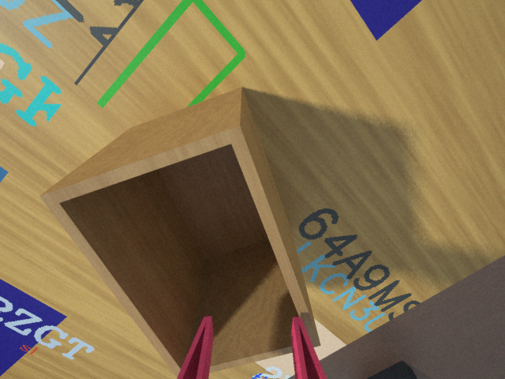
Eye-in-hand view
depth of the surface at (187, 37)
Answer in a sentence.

The distance from the camera to the surface at (187, 37) is 14.4 cm.

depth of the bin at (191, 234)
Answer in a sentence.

The distance from the camera to the bin is 19.0 cm.

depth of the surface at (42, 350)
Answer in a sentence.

The distance from the camera to the surface at (42, 350) is 24.0 cm.

